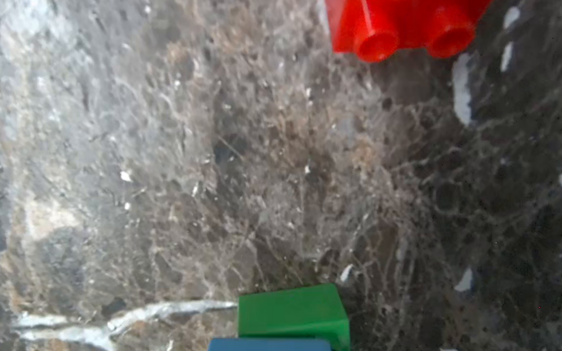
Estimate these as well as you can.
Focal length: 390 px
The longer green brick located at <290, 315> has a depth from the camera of 4.4 inches.
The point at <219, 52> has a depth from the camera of 4.1 inches.
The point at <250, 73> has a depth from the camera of 4.1 inches.
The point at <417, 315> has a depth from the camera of 5.2 inches.
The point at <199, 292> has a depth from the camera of 4.8 inches.
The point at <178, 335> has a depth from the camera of 4.9 inches.
